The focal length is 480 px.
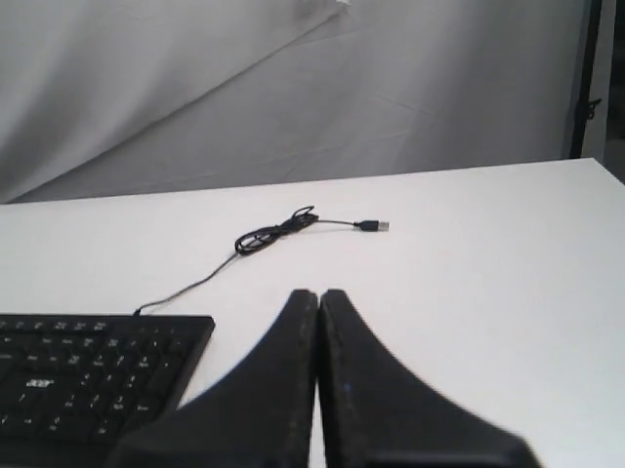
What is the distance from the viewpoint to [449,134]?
113.0cm

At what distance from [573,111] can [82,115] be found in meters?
1.112

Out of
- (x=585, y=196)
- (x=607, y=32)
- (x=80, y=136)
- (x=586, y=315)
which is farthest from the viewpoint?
(x=80, y=136)

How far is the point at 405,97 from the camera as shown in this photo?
1.094 meters

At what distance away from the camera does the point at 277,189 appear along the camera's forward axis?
0.701m

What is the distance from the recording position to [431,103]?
1.100 m

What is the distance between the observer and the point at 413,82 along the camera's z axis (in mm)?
1078

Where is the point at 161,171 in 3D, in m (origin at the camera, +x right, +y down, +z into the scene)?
(-0.363, -0.105, 1.165)

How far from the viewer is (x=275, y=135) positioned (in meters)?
1.131

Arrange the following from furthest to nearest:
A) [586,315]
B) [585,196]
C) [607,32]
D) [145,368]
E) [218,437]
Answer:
[607,32] → [585,196] → [586,315] → [145,368] → [218,437]

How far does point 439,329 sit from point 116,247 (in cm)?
40.0

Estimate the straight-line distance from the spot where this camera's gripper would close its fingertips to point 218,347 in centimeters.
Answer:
31.4

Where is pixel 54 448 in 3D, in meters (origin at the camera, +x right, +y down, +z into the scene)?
(-0.169, 0.154, 0.319)

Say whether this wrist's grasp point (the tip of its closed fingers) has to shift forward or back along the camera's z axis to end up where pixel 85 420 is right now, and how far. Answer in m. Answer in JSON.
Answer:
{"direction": "forward", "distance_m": 0.213}

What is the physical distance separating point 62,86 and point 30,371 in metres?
0.862

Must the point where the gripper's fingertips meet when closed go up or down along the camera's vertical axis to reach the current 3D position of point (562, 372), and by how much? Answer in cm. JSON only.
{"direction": "down", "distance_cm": 8.2}

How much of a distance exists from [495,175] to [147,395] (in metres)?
0.518

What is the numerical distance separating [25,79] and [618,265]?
1.145 metres

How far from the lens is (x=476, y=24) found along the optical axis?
1.020 meters

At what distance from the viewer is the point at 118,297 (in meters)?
0.495

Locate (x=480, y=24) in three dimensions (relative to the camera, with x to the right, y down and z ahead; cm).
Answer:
(35.5, -39.9, 102.0)

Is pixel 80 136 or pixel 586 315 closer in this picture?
pixel 586 315

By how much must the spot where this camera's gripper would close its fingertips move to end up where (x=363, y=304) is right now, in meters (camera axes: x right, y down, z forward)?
(0.046, 0.050, 0.324)

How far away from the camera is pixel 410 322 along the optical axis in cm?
41.6

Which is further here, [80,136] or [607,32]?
[80,136]

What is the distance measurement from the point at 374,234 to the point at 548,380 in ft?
0.814

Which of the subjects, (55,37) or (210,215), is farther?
(55,37)
